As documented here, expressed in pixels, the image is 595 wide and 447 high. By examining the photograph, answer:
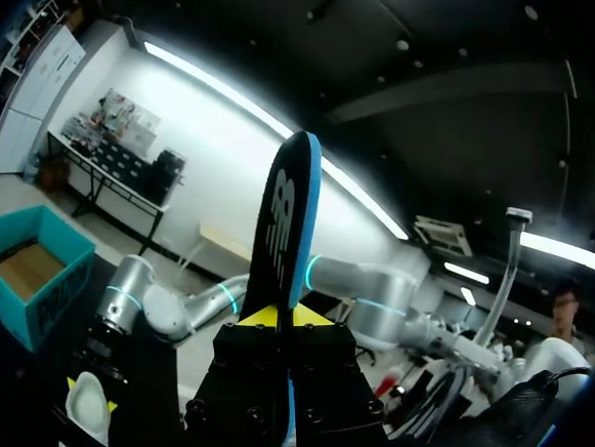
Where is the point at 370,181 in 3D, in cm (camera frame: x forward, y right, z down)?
(370.2, 131.5, -74.1)

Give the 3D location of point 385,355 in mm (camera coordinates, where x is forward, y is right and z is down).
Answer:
(3782, 1939, 2841)

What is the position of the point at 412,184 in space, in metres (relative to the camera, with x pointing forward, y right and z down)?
(3.550, 2.122, -0.716)

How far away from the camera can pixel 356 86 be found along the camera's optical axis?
7.242 ft

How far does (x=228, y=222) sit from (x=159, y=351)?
2669 mm

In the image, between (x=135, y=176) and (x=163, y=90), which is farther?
(x=163, y=90)

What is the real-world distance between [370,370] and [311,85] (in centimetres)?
455.1

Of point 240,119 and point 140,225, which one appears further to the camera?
point 240,119

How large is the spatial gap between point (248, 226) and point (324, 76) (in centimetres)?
241.6

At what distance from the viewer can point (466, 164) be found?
2207 millimetres

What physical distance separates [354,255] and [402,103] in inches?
121.61

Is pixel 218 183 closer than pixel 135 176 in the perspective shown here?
No

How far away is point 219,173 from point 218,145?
0.421 meters

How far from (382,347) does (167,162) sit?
2780mm

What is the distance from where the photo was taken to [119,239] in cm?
222.1

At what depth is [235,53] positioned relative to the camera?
2.357m

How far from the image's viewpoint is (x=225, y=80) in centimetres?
226.5

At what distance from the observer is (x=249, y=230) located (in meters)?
3.193

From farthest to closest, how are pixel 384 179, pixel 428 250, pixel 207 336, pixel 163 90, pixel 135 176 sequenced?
pixel 428 250 > pixel 384 179 > pixel 163 90 > pixel 135 176 > pixel 207 336

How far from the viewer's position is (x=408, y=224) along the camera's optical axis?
4221 mm

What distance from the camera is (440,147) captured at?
2329 mm

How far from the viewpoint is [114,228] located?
232.9 centimetres

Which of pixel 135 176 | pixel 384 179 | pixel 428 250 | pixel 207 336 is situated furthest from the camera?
pixel 428 250
